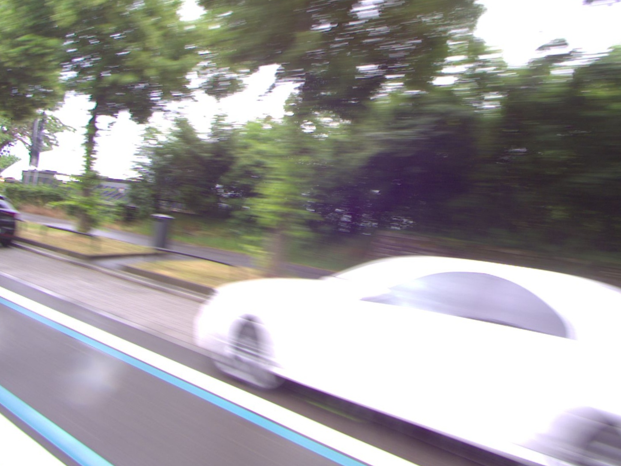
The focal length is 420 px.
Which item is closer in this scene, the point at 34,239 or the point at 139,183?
the point at 34,239

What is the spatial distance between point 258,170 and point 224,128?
2.75 metres

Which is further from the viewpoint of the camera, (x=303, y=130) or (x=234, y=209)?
(x=234, y=209)

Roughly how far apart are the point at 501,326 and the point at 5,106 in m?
20.7

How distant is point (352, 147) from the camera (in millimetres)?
14616

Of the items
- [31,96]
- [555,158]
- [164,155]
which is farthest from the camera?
[164,155]

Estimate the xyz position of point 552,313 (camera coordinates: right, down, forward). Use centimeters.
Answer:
(169, 54, 283)

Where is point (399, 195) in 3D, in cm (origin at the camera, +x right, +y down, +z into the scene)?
(333, -137, 1569)

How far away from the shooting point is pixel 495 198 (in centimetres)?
1398

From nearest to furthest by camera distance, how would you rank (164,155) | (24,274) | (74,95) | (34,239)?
1. (24,274)
2. (74,95)
3. (34,239)
4. (164,155)

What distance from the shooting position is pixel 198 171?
1949 centimetres

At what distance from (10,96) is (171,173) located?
7.11m

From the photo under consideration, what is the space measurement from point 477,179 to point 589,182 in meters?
3.06

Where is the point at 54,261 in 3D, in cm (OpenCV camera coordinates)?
(-621, 68, 1079)

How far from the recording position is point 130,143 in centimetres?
2117

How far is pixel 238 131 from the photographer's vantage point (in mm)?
19970

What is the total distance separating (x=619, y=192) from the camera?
9780 millimetres

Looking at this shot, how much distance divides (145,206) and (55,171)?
14.0 m

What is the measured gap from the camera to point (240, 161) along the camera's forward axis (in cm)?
1763

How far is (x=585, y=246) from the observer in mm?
10418

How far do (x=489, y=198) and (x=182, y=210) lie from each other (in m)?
15.6

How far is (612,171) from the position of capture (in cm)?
964

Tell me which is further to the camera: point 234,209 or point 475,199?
point 234,209
